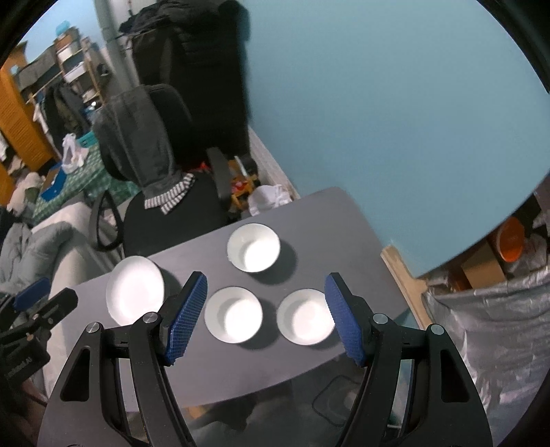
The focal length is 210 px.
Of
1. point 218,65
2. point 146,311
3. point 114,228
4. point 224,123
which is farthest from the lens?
point 114,228

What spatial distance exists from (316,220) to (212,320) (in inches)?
12.90

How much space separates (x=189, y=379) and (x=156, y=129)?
0.82m

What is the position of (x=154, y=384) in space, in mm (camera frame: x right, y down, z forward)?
(-34, 48, 43)

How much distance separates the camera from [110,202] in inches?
28.88

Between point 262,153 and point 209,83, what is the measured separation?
0.47m

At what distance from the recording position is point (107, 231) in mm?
1100

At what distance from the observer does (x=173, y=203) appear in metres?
0.80

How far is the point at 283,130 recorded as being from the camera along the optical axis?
75.3 centimetres

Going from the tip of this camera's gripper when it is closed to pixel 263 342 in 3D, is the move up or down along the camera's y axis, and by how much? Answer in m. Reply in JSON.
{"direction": "down", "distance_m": 0.201}

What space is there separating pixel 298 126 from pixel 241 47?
0.51 metres

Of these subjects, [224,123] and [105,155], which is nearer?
[105,155]

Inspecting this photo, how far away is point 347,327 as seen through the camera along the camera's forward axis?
3.14 inches

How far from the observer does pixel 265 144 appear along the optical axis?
3.299 ft

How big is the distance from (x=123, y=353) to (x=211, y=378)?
0.39m

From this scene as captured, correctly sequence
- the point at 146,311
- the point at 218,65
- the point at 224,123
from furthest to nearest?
the point at 224,123 → the point at 218,65 → the point at 146,311

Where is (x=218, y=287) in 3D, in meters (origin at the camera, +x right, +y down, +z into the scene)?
(-0.106, 0.138, 0.435)

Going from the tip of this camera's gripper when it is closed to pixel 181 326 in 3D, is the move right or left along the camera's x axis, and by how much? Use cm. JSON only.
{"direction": "left", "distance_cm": 3.7}

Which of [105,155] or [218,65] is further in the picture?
[218,65]

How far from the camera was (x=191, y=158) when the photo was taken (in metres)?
0.83

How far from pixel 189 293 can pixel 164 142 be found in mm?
824

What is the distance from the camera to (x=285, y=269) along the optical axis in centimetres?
45.2

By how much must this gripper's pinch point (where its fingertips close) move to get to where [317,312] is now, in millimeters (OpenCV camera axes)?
(99, 143, 267)

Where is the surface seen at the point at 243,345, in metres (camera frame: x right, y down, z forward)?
(-0.048, 0.243, 0.375)

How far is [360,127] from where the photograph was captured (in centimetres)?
38.6

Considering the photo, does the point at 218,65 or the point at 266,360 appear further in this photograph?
the point at 218,65

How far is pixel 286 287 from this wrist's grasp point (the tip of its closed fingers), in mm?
322
